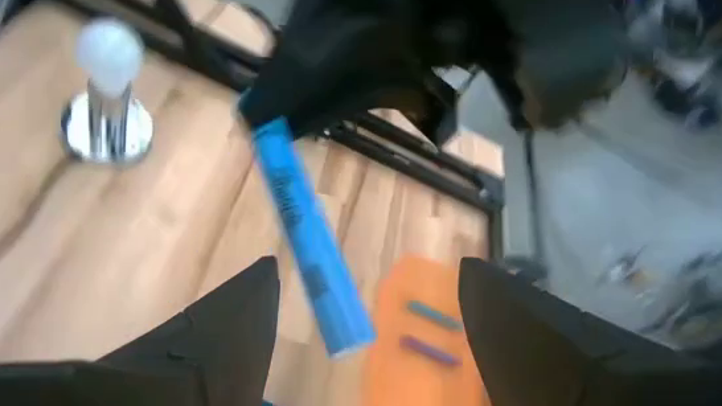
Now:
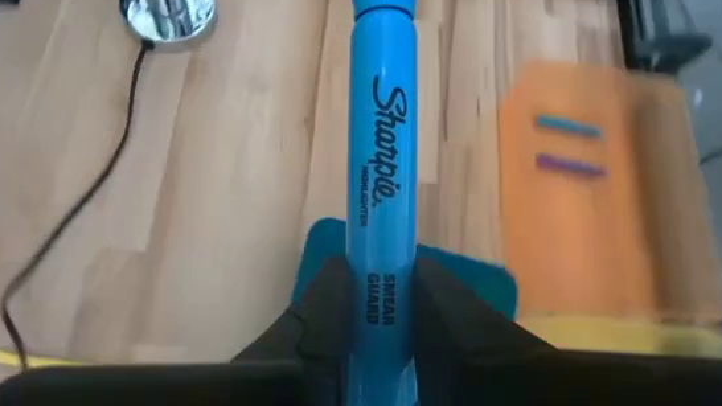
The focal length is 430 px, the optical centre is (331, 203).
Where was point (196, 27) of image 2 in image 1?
[127, 153]
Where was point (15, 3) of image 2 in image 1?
out of view
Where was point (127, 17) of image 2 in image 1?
[65, 130]
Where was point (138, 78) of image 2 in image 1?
[54, 182]
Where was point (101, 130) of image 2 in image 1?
out of view
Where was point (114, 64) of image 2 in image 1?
[34, 164]
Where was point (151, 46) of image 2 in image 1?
[77, 159]
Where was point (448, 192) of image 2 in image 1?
[318, 355]
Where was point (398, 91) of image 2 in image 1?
moved
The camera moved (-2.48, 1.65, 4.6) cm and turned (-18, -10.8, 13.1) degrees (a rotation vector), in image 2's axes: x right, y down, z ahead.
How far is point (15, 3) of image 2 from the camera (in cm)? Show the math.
Match in image 1: out of view, so can't triangulate
Depth ≈ 43.3 cm
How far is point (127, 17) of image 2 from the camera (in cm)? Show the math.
Match in image 1: (65, 130)
Lens distortion: small
With the camera's turn undone = (65, 130) rotated by (18, 10.8, -13.1) degrees = (126, 50)
Parallax in y = 50 − 17 = 33 px
Pixels from centre = 50 − 203 = -153 px
Depth = (focal length × move down − pixels from centre × move ahead) ÷ parallax = (430 × 1.65 − (-153) × 4.6) ÷ 33 = (709.5 − (-703.8)) ÷ 33 = 1413.3 ÷ 33 = 42.8 cm
